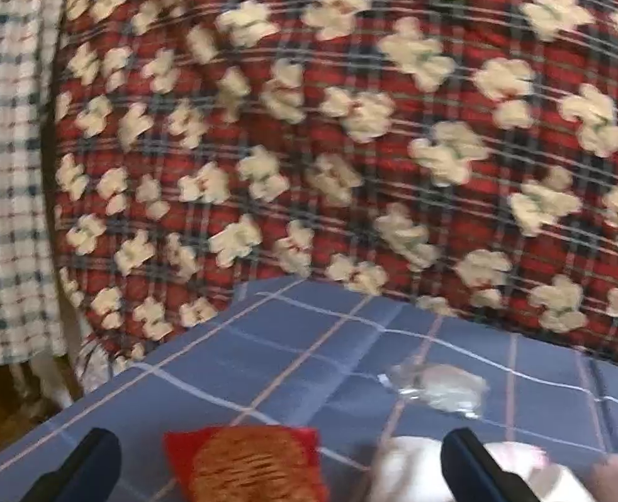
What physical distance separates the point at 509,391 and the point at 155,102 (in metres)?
0.59

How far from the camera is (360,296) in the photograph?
454 mm

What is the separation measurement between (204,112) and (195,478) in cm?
48.6

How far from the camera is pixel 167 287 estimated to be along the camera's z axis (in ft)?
1.96

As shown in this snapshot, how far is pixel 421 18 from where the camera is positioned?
0.34 meters

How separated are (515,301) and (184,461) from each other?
37.2cm

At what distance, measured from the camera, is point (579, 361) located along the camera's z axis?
34.6 centimetres

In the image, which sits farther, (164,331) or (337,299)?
(164,331)

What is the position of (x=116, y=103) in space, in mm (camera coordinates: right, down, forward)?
(-303, -256, 544)

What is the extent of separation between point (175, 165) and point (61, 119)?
0.891 ft

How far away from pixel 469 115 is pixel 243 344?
0.31 meters

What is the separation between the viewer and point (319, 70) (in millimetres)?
396

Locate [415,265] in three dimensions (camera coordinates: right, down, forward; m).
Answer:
(0.123, 0.014, 0.435)

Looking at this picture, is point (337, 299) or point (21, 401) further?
point (21, 401)

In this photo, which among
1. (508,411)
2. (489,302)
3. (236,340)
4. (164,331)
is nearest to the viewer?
(508,411)

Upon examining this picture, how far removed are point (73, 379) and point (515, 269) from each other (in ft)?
2.95

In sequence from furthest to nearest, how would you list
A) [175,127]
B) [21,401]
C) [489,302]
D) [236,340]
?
[21,401] > [175,127] > [489,302] > [236,340]

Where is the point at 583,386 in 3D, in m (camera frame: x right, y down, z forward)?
(0.281, 0.119, 0.299)

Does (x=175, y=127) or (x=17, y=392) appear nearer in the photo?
(x=175, y=127)

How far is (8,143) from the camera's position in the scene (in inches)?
19.85

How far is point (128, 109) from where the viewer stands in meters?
0.54

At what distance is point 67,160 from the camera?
1.900 ft

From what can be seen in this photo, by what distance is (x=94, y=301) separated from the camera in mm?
619
